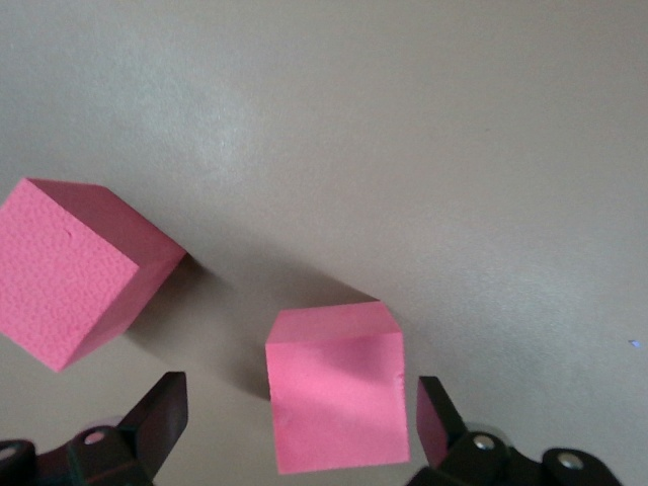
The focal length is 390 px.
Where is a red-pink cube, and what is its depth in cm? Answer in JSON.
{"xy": [336, 359], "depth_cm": 16.9}
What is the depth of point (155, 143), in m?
0.215
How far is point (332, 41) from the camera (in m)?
0.213
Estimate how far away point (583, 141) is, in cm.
22.2
